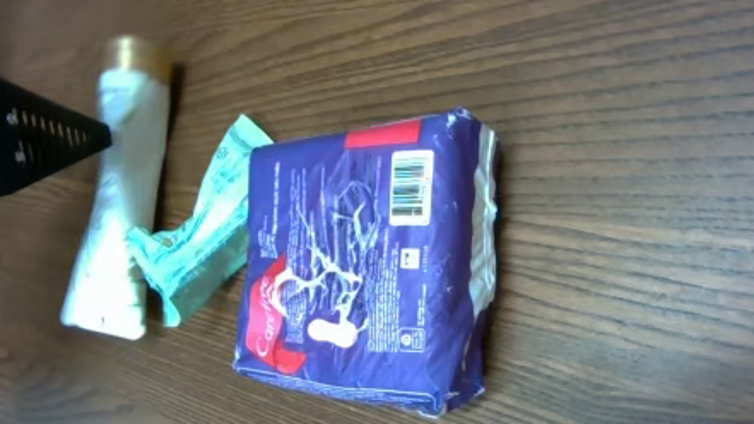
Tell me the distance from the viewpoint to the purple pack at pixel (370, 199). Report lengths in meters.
approx. 0.248 m
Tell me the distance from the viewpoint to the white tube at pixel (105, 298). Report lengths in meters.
approx. 0.372 m
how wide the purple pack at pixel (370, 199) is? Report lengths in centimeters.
approx. 12.2 cm
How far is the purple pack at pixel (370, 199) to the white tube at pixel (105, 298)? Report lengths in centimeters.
approx. 22.7 cm
